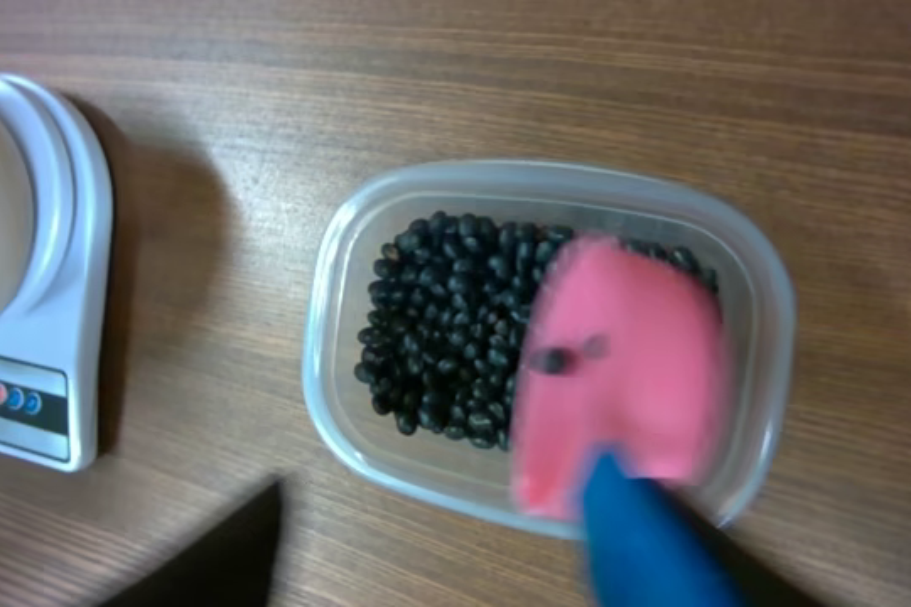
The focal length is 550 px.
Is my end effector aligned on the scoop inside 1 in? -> no
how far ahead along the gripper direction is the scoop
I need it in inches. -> Looks like 2.6 in.
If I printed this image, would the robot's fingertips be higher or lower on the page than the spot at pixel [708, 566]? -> The robot's fingertips are higher in the image.
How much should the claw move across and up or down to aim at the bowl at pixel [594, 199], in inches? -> 1.6 in to the right and 1.1 in up to line up with the bowl.
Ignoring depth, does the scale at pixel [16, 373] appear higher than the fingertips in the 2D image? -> Yes.
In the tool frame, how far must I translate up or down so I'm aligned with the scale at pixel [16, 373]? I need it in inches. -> In the gripper's own frame, the vertical correction needed to align with the scale at pixel [16, 373] is 3.8 in down.
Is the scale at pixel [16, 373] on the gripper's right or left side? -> My answer: left.
